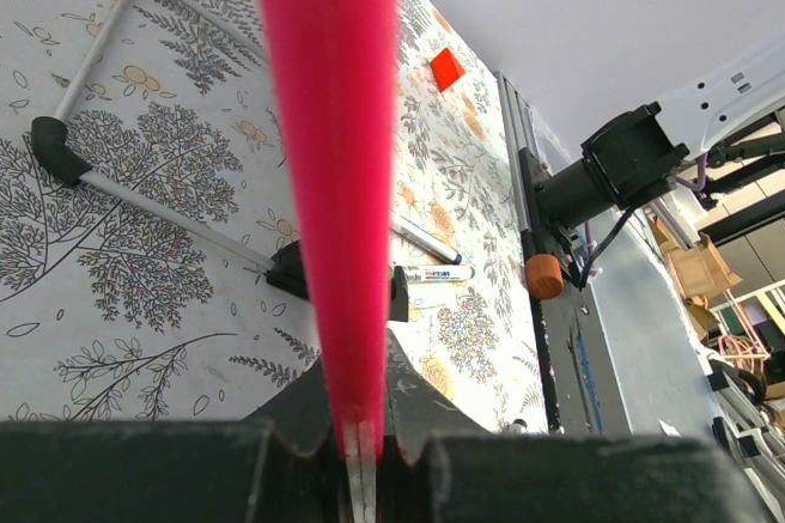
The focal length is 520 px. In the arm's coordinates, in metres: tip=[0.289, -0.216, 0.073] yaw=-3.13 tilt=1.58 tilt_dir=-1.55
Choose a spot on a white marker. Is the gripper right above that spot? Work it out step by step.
White marker: at (423, 274)
Spot straight below the gripper: (240, 415)
Error right in the image: about 0.104 m
Error up in the image: about 0.128 m
Image right, in the arm's axes = (cos(yaw), sin(yaw)) = (cos(-3.13), sin(-3.13)) = (-1.000, -0.012)
Image up, in the arm's axes = (-sin(yaw), cos(yaw)) = (0.012, -1.000)
Move = error right * image right + error up * image up = 0.104 * (-1.000, -0.012) + 0.128 * (0.012, -1.000) = (-0.102, -0.129) m
Goal = tip + move = (0.289, -0.216) + (-0.102, -0.129) = (0.187, -0.345) m
Distance to move = sqrt((-0.102)^2 + (-0.129)^2) = 0.164 m
Lined up (within 0.02 m)? 0.164 >= 0.02, so no
